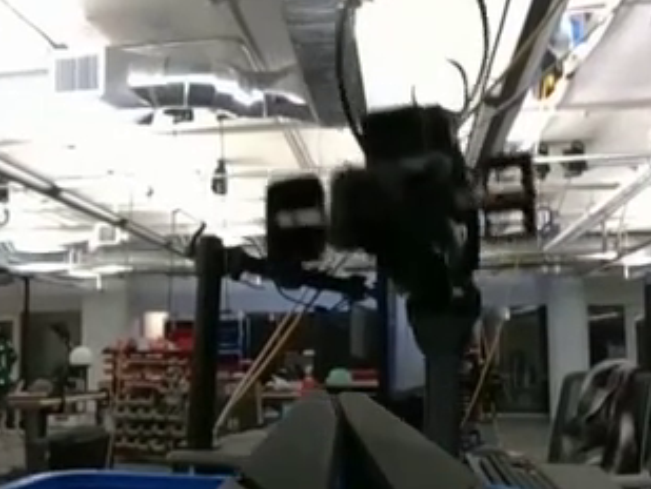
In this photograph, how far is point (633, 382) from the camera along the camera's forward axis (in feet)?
8.156

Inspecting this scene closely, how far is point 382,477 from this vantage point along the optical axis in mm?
76

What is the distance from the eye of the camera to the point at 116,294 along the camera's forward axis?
5.384 metres

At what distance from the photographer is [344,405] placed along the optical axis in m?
0.098

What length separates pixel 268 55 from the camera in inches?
159.20

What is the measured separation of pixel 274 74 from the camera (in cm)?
412.2

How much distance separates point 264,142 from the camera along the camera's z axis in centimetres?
520.8

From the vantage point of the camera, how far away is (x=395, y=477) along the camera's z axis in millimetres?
74
